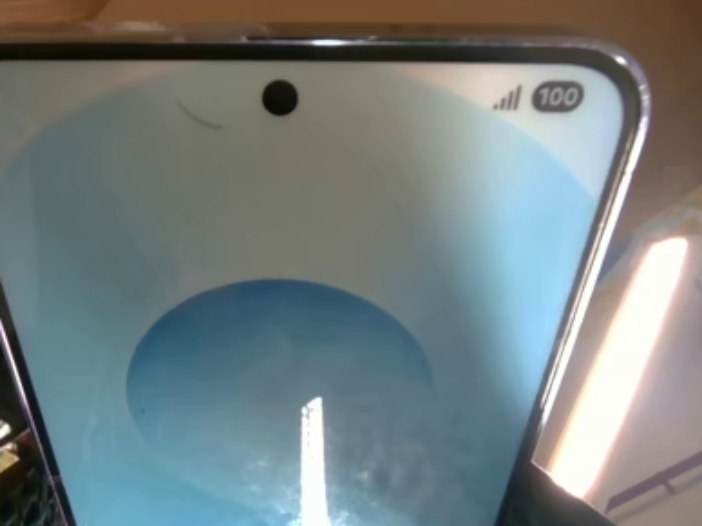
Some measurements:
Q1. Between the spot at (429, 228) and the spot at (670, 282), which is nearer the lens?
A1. the spot at (429, 228)

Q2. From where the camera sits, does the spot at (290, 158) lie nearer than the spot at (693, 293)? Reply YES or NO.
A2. YES

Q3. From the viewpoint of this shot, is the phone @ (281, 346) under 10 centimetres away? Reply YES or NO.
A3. YES

